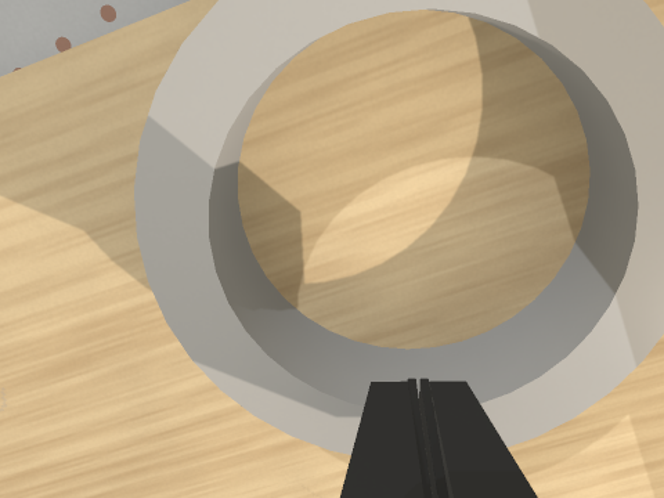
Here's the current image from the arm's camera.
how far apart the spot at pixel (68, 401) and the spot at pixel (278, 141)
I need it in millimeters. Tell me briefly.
Going straight from the spot at pixel (68, 401) to the spot at pixel (278, 141) covers 87 millimeters.
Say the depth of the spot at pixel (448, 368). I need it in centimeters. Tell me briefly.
In camera coordinates, the spot at pixel (448, 368) has a depth of 12.9 centimeters.
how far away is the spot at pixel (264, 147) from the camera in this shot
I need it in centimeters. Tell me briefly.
Along the camera's viewing axis, the spot at pixel (264, 147) is 12.2 centimeters out.
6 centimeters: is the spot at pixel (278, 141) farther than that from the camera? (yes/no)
Yes
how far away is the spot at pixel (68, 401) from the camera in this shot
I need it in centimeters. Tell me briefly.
The depth of the spot at pixel (68, 401) is 15.0 centimeters.
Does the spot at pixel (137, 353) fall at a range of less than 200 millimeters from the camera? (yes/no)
Yes
